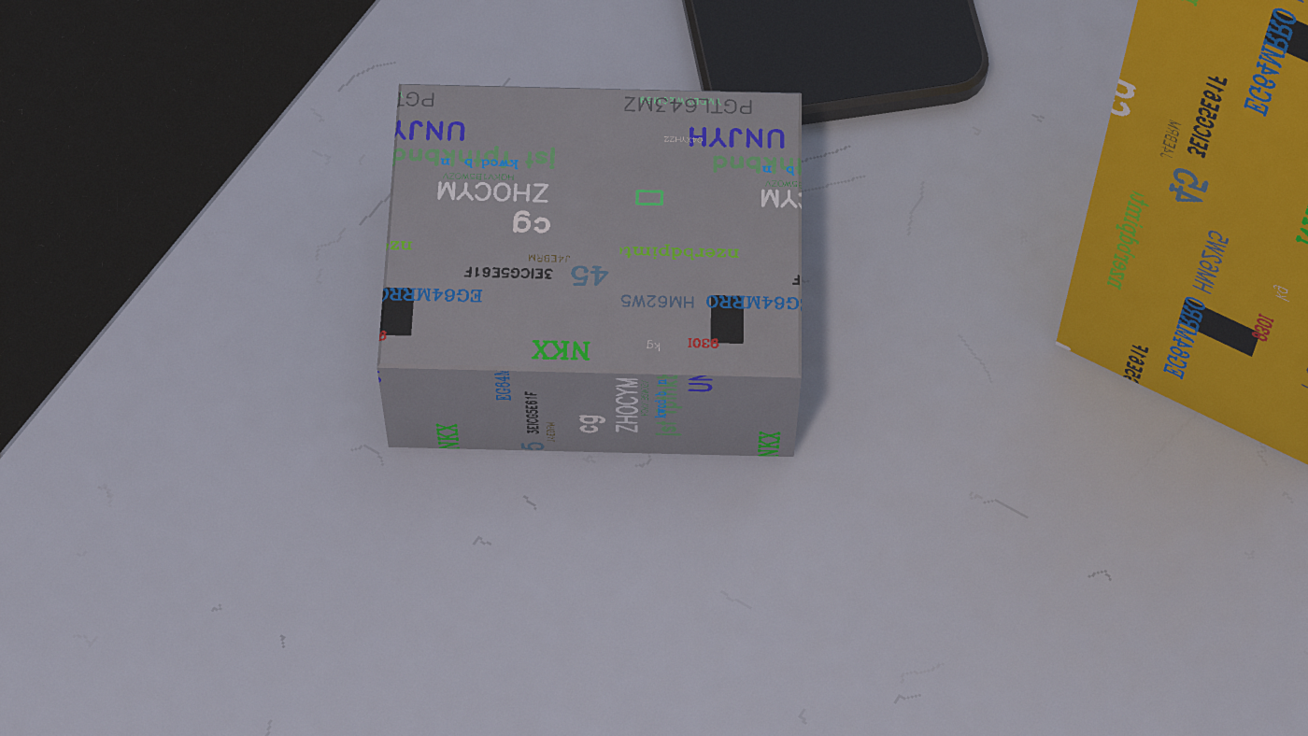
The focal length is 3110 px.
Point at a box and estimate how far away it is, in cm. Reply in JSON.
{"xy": [593, 271], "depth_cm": 76.2}
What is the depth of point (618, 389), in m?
0.756
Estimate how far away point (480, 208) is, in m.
0.771
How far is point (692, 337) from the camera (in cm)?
75.3
